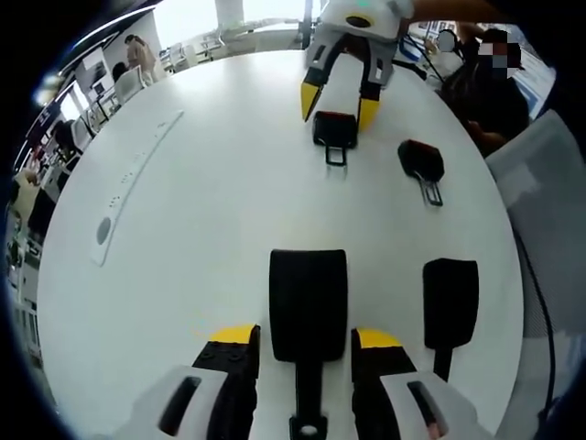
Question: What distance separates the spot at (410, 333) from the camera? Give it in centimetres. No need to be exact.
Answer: The spot at (410, 333) sits about 13 cm away.

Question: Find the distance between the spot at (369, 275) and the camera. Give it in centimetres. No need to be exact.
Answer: Close to 15 cm.

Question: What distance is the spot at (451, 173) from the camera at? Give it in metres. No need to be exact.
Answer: It's roughly 0.19 m from the lens.

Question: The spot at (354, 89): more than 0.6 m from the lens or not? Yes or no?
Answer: no

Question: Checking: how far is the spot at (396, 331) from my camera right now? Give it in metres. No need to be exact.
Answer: Around 0.13 m.

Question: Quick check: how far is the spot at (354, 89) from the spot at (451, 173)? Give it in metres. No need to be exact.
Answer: Approximately 0.23 m.

